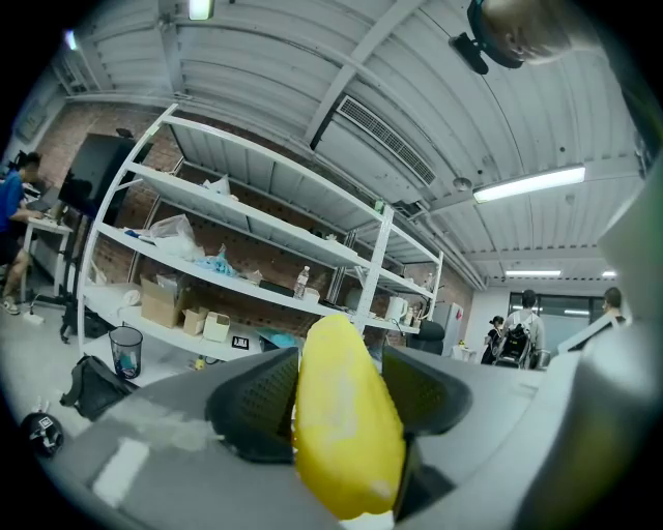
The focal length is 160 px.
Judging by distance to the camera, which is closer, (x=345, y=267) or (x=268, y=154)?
(x=268, y=154)

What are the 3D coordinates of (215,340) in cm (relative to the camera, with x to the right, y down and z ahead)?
(-71.1, 42.6, 75.1)

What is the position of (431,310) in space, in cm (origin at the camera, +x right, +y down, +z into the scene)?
(102.7, 44.3, 149.2)

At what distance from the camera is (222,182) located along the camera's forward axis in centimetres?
86.6

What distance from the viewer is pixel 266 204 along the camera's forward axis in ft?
4.474

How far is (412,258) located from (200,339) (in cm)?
211.1

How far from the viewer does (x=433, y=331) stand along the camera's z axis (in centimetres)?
116.3

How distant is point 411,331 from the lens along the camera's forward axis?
1.354m

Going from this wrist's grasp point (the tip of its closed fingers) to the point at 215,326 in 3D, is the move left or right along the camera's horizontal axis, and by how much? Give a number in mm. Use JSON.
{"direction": "left", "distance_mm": 704}

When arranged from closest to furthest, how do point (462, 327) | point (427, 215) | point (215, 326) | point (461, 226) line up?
point (215, 326)
point (427, 215)
point (461, 226)
point (462, 327)

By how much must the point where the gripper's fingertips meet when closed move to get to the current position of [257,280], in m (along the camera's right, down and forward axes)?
(-0.561, 0.027, 0.930)

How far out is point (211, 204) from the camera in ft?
2.612

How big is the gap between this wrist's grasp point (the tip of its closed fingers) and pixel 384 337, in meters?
2.108

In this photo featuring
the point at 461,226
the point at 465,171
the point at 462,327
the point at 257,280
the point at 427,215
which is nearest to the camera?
the point at 257,280

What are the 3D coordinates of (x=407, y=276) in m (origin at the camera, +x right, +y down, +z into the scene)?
(1.086, 0.124, 2.226)

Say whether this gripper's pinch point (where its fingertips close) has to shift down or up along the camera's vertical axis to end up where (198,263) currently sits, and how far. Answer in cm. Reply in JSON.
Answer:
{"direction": "up", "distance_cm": 8.2}

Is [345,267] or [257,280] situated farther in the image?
[345,267]

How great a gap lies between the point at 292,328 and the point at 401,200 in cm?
205.0

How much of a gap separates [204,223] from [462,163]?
2644 mm

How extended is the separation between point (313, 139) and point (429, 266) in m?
2.596

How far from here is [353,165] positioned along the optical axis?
1504mm

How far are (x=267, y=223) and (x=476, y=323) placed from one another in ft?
17.296

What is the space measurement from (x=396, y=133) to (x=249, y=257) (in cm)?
175.3

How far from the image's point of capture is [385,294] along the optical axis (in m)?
2.003

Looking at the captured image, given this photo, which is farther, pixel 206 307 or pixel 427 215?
pixel 427 215

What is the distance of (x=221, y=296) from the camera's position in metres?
1.199

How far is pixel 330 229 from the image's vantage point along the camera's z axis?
164.1 centimetres
